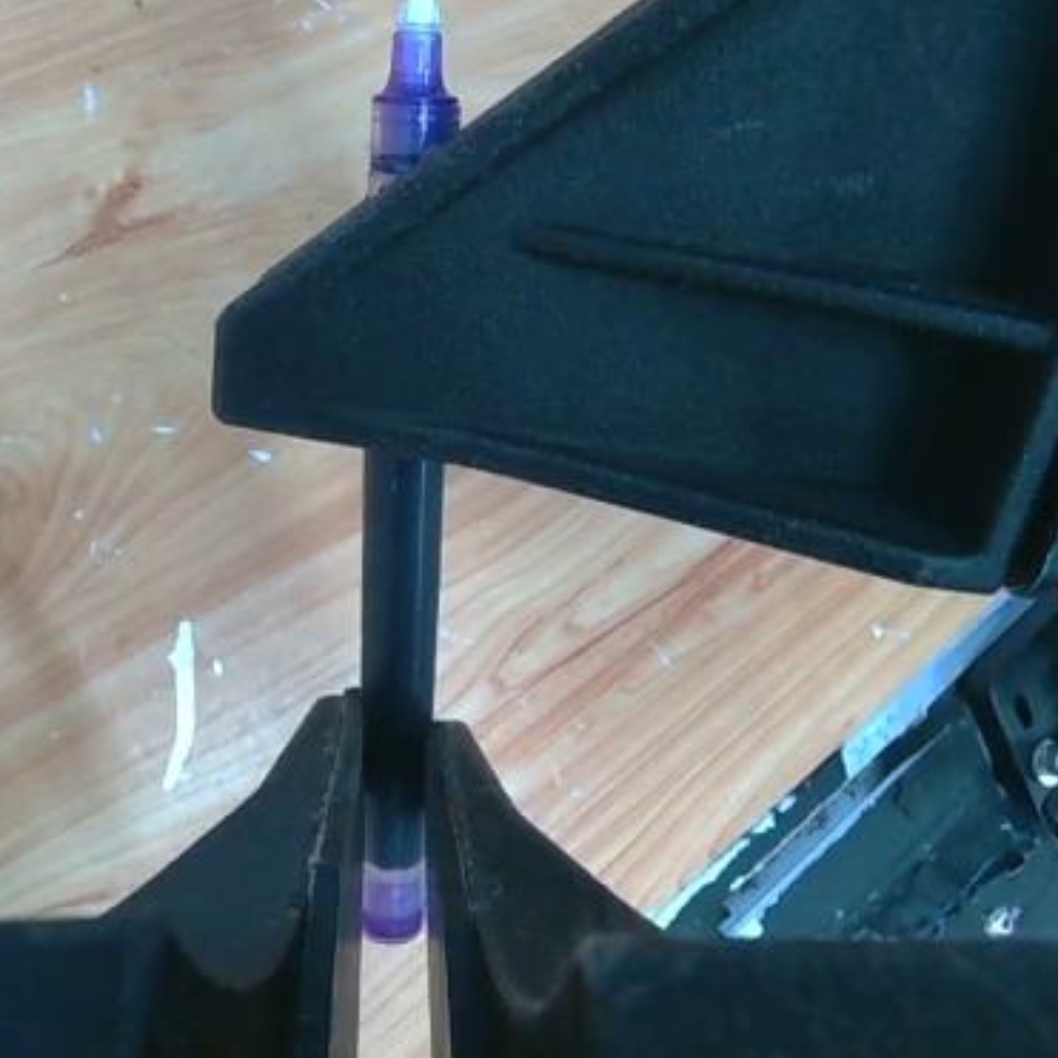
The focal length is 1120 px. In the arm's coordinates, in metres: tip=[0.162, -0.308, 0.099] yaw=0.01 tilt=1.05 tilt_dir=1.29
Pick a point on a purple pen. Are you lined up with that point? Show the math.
Purple pen: at (414, 109)
Going straight down, the gripper lands at: (397, 736)
Error right in the image ≈ -0.019 m
Error up in the image ≈ 0.063 m
Image right, in the arm's axes = (cos(yaw), sin(yaw)) = (cos(0.01), sin(0.01)) = (1.000, 0.010)
Image up, in the arm's axes = (-sin(yaw), cos(yaw)) = (-0.010, 1.000)
Move = error right × image right + error up × image up = -0.019 × (1.000, 0.010) + 0.063 × (-0.010, 1.000) = (-0.020, 0.063) m
Goal = tip + move = (0.162, -0.308) + (-0.020, 0.063) = (0.142, -0.245) m
Length of the move = √((-0.020)² + 0.063²) = 0.066 m
Lined up (within 0.02 m)? 0.066 ≥ 0.02, so no
